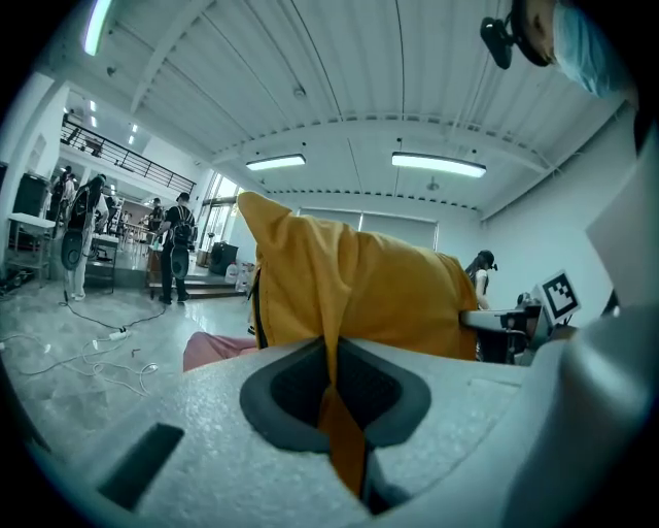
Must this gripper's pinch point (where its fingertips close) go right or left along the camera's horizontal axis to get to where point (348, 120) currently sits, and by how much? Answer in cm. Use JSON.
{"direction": "right", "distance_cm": 24.8}

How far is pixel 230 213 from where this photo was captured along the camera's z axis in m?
4.546

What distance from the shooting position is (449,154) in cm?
155.5

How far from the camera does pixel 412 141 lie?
160.8 cm

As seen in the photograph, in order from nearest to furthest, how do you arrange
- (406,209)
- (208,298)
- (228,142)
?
(228,142) → (208,298) → (406,209)

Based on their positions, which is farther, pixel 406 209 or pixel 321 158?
pixel 406 209

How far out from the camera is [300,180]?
3.378 meters

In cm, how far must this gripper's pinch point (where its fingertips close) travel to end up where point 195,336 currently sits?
38.1

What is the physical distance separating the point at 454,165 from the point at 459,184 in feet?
3.536

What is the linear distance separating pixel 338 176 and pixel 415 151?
1.566 metres

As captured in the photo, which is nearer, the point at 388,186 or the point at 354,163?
the point at 354,163

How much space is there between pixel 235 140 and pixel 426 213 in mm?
4089

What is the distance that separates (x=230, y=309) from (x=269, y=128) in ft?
10.082

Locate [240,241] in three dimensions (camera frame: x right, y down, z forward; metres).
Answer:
(-2.698, -0.558, 4.414)

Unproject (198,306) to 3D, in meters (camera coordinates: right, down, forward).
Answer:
(-2.215, 0.802, 2.145)

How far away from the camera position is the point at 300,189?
3.809 meters

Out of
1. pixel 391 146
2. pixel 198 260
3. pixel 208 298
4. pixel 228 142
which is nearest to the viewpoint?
pixel 391 146

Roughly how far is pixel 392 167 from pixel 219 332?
3.572 meters

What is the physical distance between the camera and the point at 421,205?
3.077 m

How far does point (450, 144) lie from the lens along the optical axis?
1391 mm

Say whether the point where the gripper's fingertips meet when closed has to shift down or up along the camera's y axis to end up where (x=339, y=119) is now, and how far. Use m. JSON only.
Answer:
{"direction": "up", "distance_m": 1.817}

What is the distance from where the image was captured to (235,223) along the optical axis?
14.988 ft

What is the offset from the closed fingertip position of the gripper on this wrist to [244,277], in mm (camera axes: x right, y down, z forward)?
(-2043, 386, 3409)

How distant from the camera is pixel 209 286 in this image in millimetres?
2869

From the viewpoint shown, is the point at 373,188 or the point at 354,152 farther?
the point at 373,188

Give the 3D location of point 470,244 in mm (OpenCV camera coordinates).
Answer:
(3103, -328, 2697)

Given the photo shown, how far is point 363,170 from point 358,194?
3.221 ft
